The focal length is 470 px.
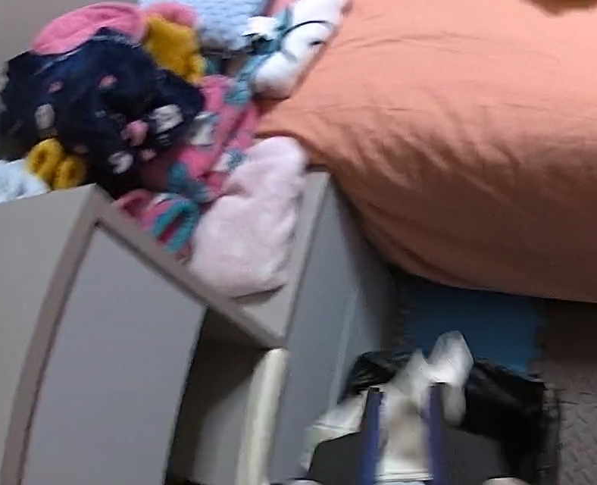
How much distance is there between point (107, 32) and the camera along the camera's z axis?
0.537 meters

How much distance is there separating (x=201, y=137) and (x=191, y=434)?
38.8 centimetres

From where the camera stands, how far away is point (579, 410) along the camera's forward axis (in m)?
0.698

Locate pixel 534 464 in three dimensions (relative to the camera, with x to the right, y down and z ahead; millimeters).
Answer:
(326, 318, 546)

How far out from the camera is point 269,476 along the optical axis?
50.6 cm

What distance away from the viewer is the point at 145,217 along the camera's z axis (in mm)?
588

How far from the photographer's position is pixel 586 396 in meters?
0.703

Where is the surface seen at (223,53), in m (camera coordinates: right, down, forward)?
(-0.132, -0.304, 0.708)

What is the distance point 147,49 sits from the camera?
574 mm

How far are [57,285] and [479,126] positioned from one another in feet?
1.728

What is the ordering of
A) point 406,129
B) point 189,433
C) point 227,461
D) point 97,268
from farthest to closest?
point 406,129
point 189,433
point 227,461
point 97,268

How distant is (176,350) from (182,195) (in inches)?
10.51

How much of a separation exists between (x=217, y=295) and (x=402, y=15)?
586mm

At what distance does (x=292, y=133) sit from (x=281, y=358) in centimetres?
32.5

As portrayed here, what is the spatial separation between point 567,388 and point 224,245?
658 mm

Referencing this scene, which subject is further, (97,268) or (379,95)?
(379,95)

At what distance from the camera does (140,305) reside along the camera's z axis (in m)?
0.367

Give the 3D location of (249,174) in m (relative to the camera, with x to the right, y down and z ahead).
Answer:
(-0.070, -0.094, 0.645)

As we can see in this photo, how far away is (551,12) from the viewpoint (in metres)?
0.622

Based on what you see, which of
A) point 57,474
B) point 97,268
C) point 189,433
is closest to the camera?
point 57,474

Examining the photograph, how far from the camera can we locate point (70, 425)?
11.42 inches

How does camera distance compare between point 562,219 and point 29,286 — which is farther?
point 562,219

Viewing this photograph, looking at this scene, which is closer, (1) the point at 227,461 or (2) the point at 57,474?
(2) the point at 57,474
